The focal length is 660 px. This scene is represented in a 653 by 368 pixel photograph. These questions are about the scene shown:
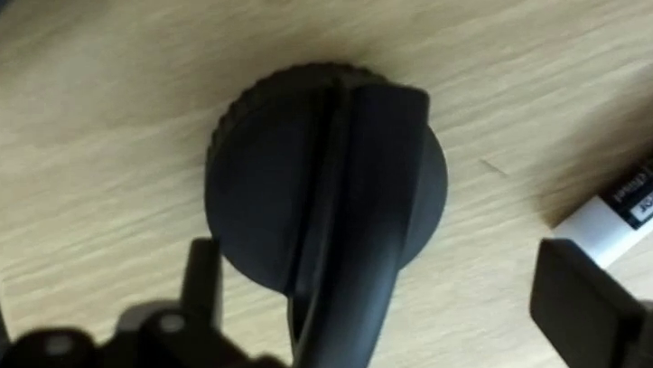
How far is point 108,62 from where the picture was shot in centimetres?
17.9

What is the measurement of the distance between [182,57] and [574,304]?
0.116 m

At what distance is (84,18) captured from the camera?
6.80 inches

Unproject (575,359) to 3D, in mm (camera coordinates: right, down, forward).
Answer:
(53, 38, 149)

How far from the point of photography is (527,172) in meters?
0.216

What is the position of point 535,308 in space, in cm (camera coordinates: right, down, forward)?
(5.1, 3.1, 16.9)

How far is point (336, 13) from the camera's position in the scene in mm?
183

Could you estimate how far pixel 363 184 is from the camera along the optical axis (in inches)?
5.50

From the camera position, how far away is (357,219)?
0.464 feet

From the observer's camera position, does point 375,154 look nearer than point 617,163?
Yes

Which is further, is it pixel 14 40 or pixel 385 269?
pixel 14 40

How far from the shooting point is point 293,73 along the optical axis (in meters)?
0.183

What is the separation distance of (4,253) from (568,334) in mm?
164

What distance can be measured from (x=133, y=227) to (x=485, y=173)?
0.112 m

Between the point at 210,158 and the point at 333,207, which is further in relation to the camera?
the point at 210,158

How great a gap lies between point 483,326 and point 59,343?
6.82 inches

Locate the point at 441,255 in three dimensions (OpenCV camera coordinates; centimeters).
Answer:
(3.8, 2.4, 22.7)

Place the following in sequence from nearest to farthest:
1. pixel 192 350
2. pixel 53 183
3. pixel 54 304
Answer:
1. pixel 192 350
2. pixel 53 183
3. pixel 54 304

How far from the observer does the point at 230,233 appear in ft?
0.605

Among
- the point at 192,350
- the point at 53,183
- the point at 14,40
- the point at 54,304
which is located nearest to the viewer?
the point at 192,350

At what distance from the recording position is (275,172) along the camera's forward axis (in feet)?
0.577

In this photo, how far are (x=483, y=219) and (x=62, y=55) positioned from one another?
5.49 inches
